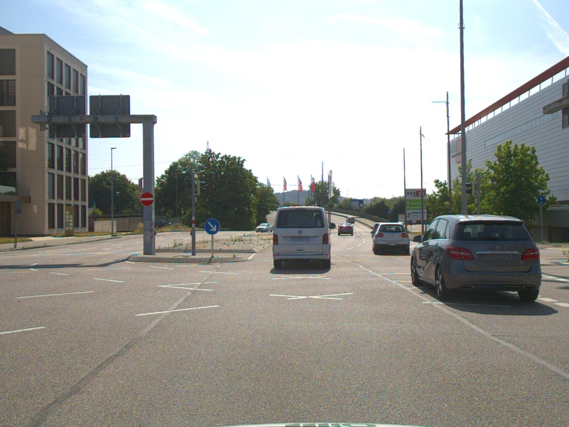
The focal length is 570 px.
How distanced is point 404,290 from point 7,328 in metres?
7.37

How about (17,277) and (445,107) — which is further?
(445,107)

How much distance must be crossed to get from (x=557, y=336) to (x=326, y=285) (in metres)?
6.52

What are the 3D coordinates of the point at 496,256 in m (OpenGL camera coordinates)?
(3.58, -0.69, -9.59)

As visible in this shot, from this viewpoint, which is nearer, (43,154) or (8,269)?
(8,269)

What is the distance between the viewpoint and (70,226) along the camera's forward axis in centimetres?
7058

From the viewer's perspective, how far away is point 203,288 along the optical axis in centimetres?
1257

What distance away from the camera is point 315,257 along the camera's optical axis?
687 inches

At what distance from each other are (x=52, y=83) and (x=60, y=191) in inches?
515

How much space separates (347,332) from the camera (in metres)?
7.44

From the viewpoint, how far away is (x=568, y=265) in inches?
729

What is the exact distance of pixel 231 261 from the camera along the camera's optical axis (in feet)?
72.0

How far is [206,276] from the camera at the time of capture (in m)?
15.4

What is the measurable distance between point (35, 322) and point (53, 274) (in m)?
8.45

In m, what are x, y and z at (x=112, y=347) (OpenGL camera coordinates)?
(-2.03, -1.51, -6.85)

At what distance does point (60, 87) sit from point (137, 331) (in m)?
73.3

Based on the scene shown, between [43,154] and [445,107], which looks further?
[43,154]

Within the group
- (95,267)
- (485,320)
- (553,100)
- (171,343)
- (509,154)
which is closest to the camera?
(171,343)

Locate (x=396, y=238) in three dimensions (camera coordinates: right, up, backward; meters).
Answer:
(5.28, -1.15, -26.97)

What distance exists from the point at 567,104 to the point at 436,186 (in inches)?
1999

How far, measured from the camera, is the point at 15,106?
69370mm

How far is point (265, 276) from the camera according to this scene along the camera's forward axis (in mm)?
15399

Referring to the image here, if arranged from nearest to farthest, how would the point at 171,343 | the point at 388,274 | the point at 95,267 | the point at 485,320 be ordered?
the point at 171,343, the point at 485,320, the point at 388,274, the point at 95,267
